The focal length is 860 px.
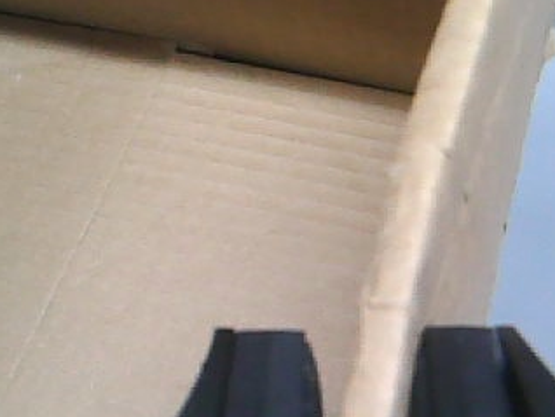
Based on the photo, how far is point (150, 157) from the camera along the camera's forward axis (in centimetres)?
33.6

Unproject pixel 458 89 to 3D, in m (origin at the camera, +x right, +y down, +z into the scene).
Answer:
(0.024, -0.016, 0.113)

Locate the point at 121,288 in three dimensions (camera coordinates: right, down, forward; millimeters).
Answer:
(-54, 27, 308)

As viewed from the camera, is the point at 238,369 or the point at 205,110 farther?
the point at 205,110

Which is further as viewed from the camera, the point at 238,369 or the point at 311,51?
the point at 311,51

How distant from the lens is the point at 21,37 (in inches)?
15.14

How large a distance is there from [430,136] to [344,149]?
0.712 ft

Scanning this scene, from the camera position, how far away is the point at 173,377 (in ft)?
0.99

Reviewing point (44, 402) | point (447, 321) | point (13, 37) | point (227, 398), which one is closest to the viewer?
point (227, 398)

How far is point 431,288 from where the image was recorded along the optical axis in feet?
0.37

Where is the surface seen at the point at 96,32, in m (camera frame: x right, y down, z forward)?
(-0.077, -0.076, 0.373)

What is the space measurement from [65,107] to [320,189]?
11.2cm

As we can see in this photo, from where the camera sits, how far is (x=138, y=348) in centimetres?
30.0

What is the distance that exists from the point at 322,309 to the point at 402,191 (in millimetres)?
204

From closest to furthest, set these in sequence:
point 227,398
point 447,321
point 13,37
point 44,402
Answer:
1. point 227,398
2. point 447,321
3. point 44,402
4. point 13,37

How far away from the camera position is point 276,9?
0.31 metres

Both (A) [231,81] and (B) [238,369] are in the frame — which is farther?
(A) [231,81]

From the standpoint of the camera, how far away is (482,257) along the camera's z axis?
6.59 inches

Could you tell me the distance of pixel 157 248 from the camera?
0.31 meters

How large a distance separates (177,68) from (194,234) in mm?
80

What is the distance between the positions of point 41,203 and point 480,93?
244 mm

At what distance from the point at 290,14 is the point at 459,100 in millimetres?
206

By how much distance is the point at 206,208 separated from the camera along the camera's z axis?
1.050 feet
